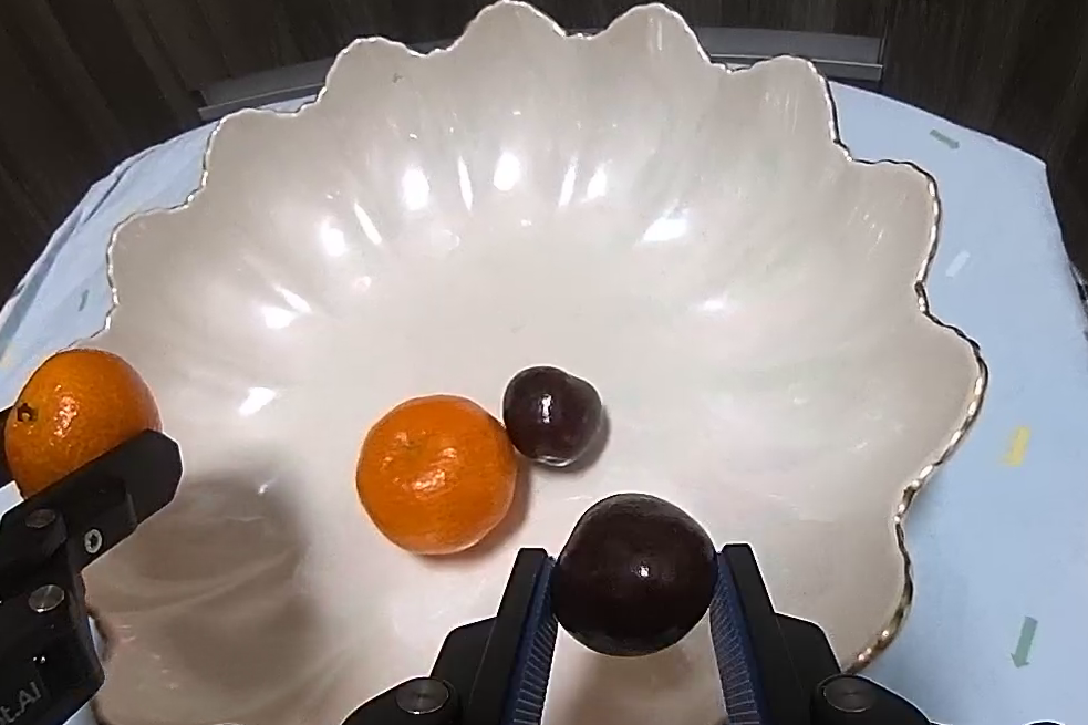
Suppose I flip the picture like a mirror. Where does the dark purple grape at column 631, row 587 land relative to the small mandarin at column 434, row 467: left or right?
Left.
If you reflected this image in a mirror held along its bottom edge, would the reflection show the small mandarin at column 434, row 467 to the left or right of the dark purple grape at column 631, row 587?
Left.
If this were one lens of a stereo pair, which would show the smaller disparity between left and right images: the small mandarin at column 434, row 467 or the dark purple grape at column 631, row 587?
The small mandarin.
Which fits the blank to make this false, farther from or closer to: 'the dark purple grape at column 631, row 587 is ___ the camera than the small mandarin at column 434, row 467'?
Farther from.
When a scanner sweeps this picture from top to bottom, does it reach the dark purple grape at column 631, row 587 earlier than the small mandarin at column 434, row 467?
No.
